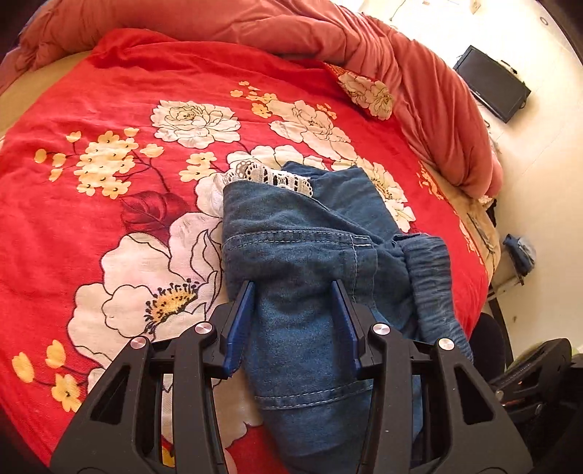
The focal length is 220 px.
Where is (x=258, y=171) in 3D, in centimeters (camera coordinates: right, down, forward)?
(-2.2, -4.3, 15.2)

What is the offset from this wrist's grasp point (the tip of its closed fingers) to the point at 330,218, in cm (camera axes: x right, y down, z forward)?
(2.7, -4.5, 2.0)

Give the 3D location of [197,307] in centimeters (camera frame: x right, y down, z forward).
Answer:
(-5.2, 4.1, 11.2)

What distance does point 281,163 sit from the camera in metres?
0.236

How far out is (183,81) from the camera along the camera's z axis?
263 millimetres

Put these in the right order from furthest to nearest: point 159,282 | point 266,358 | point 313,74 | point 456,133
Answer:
point 456,133, point 313,74, point 159,282, point 266,358

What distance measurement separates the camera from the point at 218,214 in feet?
0.523

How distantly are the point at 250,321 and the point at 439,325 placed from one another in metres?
0.112

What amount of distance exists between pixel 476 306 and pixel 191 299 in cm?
39.0

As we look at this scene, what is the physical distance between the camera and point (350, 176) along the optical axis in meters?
0.230

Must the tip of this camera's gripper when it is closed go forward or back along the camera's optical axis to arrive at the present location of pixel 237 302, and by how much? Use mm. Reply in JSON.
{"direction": "back", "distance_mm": 35}

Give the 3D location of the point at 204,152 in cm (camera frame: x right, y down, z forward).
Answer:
(-8.3, -7.7, 19.5)

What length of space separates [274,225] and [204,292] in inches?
2.21

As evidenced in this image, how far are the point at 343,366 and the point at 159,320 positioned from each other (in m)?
0.095

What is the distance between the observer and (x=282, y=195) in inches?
5.57

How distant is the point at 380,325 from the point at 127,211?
0.547ft

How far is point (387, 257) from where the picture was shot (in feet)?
0.428

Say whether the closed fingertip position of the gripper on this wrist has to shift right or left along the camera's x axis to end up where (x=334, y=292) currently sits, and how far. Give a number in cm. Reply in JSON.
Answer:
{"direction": "right", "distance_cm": 2.2}

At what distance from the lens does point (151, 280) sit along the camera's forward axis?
0.361 feet

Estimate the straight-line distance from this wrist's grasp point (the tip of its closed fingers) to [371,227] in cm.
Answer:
11.9

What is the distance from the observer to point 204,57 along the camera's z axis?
0.306 m

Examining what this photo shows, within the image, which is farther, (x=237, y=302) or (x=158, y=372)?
(x=237, y=302)

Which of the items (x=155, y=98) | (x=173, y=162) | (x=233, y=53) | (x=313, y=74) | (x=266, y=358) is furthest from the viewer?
(x=313, y=74)

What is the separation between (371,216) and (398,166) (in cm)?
25.9

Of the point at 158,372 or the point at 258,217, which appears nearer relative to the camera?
the point at 158,372

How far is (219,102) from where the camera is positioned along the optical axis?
264mm

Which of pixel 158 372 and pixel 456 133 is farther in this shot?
pixel 456 133
